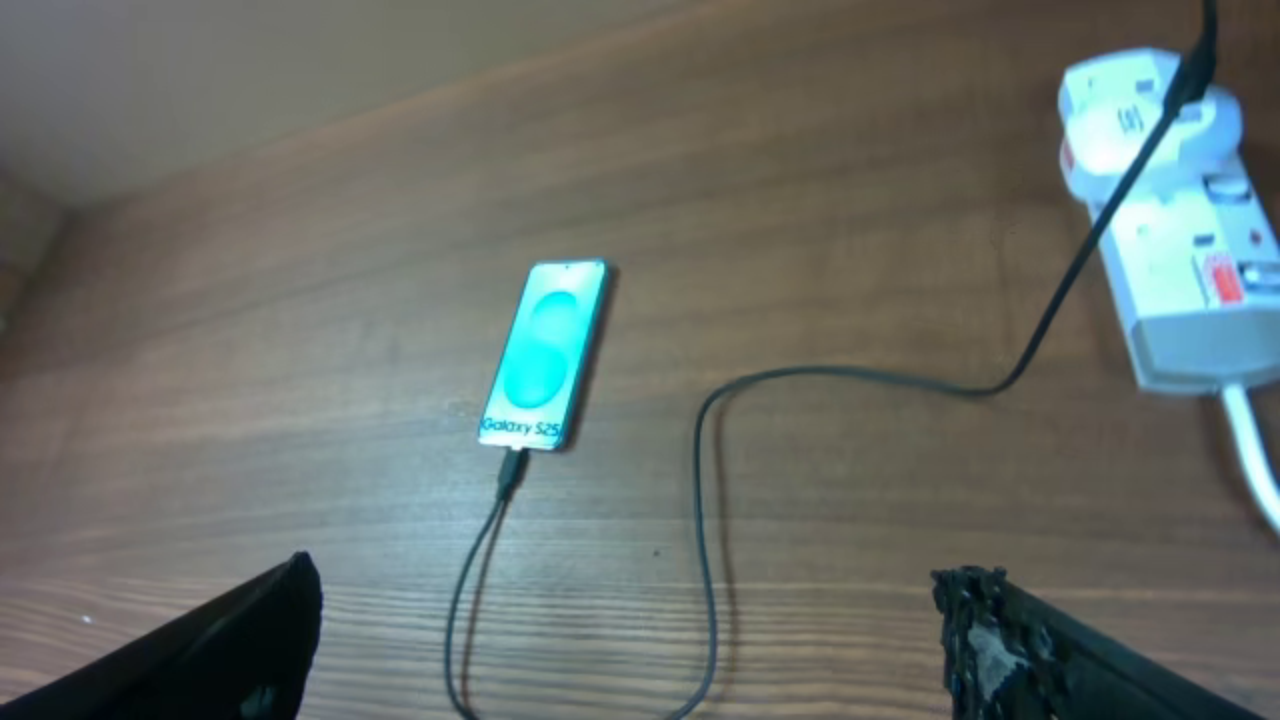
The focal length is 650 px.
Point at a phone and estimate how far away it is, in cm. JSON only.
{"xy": [527, 417], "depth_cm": 44.5}
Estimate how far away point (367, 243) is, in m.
0.615
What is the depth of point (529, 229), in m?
0.539
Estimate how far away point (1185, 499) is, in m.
0.294
